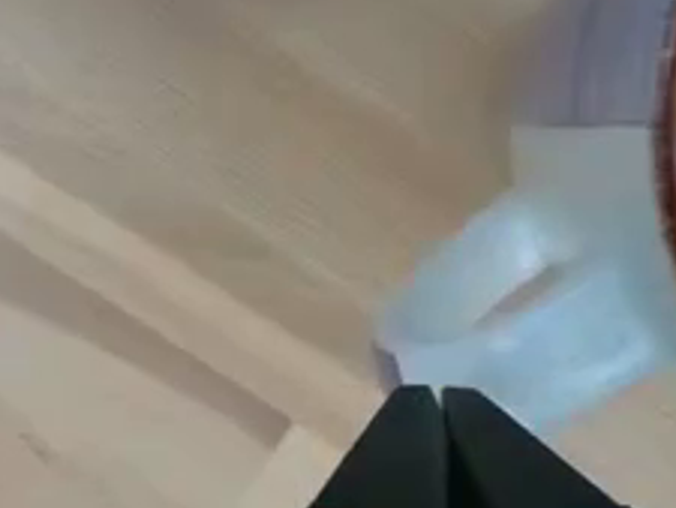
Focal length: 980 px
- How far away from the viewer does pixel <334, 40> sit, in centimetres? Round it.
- Looks like 34 cm.
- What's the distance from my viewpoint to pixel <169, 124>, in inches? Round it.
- Roughly 13 in from the viewpoint.
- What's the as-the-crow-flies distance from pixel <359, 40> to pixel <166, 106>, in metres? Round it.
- It comes to 0.07 m.
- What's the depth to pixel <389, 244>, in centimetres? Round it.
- Its depth is about 35 cm.
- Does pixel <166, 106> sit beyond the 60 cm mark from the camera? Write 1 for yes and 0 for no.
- 0
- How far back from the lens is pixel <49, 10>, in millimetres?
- That's 332 mm.
